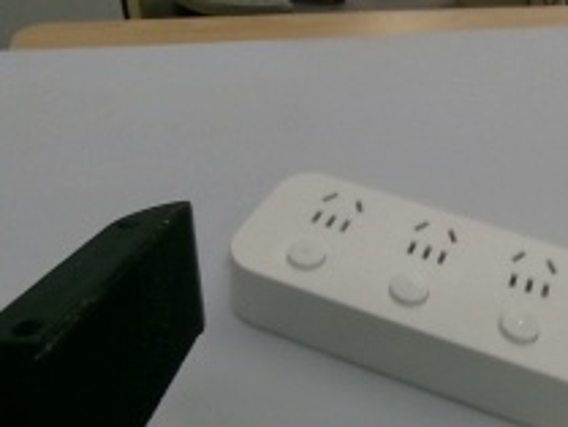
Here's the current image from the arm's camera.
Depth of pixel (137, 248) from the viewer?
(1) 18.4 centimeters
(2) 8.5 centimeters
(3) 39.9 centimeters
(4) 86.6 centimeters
2
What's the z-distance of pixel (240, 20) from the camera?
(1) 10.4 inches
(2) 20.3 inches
2
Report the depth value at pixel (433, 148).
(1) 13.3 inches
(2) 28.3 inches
1
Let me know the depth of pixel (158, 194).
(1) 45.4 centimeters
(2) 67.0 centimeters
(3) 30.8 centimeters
3
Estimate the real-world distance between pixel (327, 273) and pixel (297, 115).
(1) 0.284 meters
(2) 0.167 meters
2
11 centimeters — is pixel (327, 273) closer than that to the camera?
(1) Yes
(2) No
2
